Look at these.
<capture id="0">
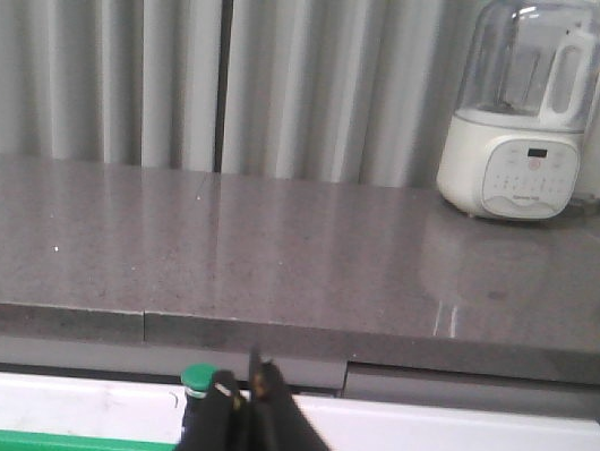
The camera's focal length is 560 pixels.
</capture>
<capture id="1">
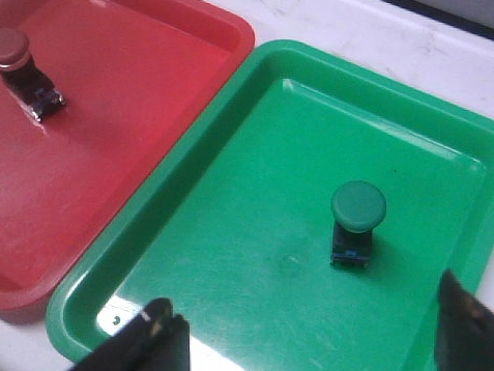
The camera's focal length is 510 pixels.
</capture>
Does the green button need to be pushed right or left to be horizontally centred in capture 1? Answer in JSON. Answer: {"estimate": "left"}
